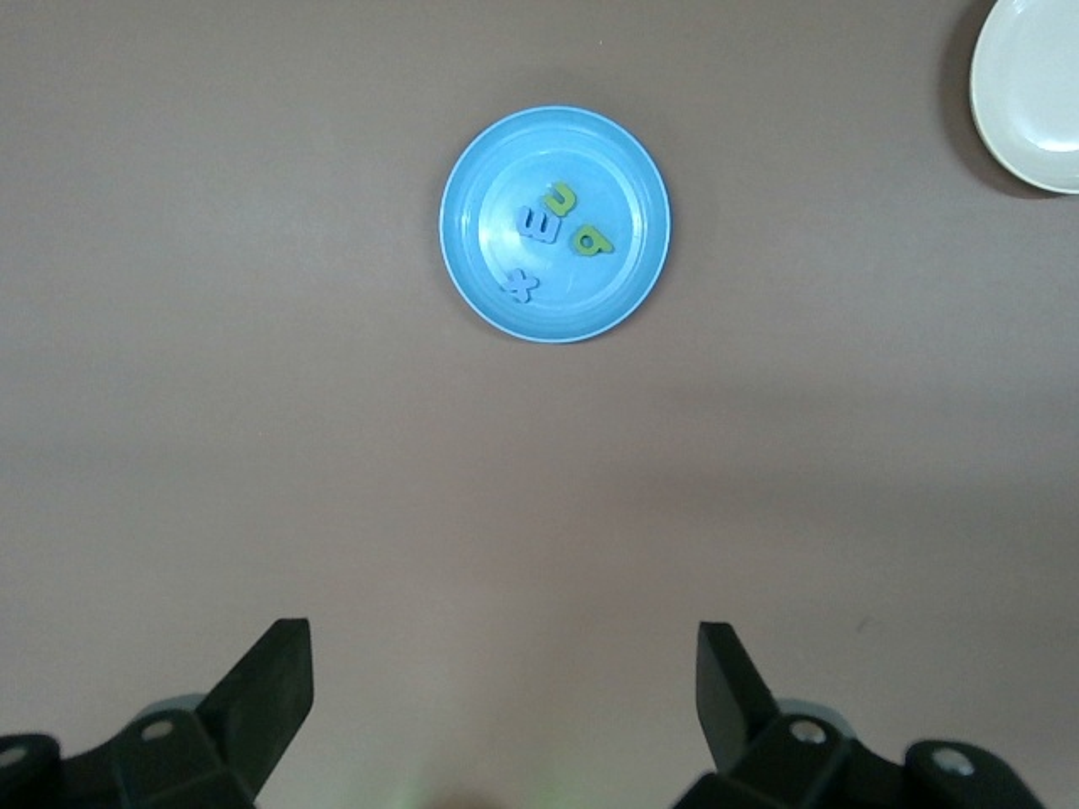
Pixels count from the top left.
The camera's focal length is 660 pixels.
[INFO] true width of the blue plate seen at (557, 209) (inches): 7.8
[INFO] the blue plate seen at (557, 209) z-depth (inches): 22.7
